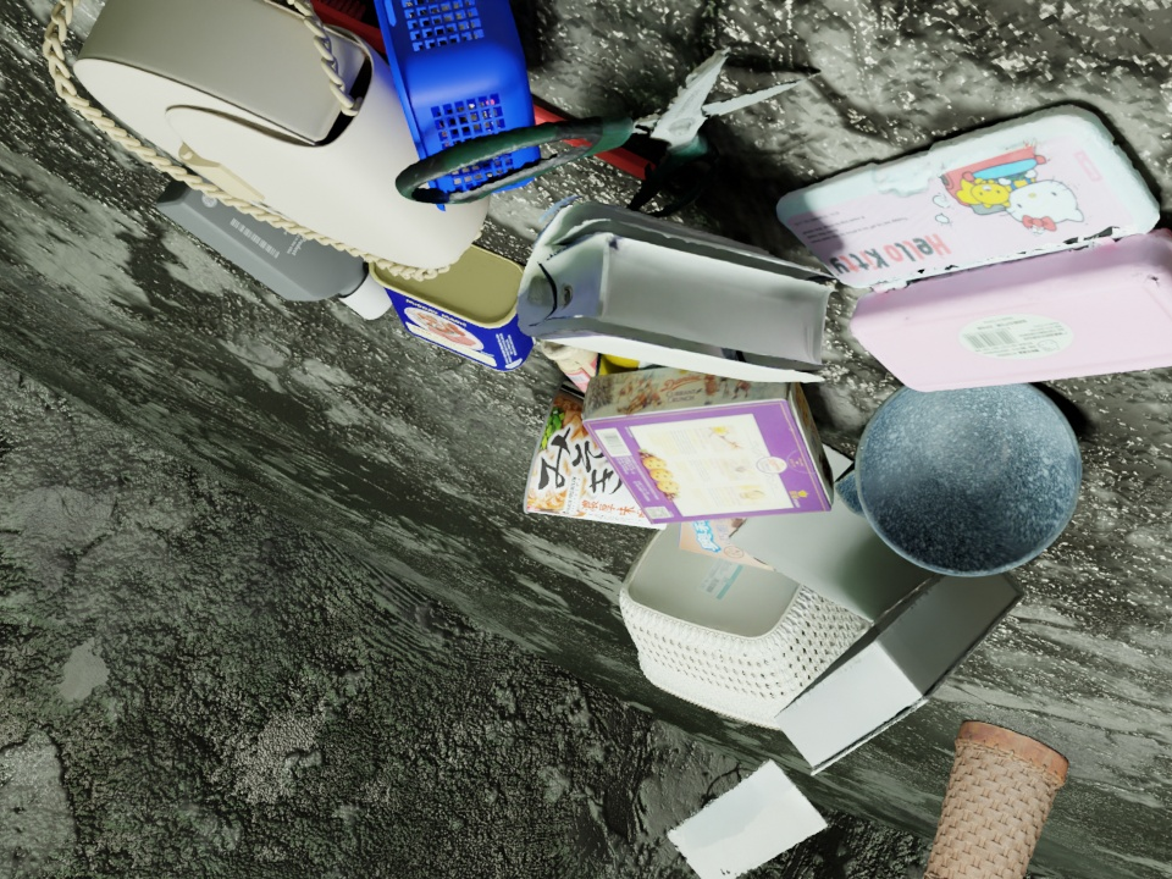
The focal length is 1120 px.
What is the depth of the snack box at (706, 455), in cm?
80.1
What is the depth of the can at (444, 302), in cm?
85.8
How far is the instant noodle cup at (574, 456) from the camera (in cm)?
98.4
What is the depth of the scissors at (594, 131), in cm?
53.7
